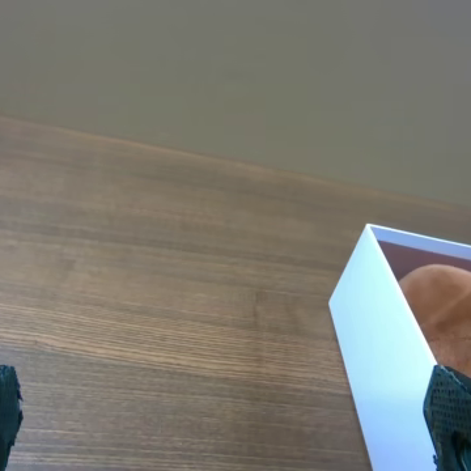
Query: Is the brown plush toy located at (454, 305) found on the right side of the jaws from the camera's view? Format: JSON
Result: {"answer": true}
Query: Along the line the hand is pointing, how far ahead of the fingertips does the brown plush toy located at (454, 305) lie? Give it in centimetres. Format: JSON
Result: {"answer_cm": 19.0}
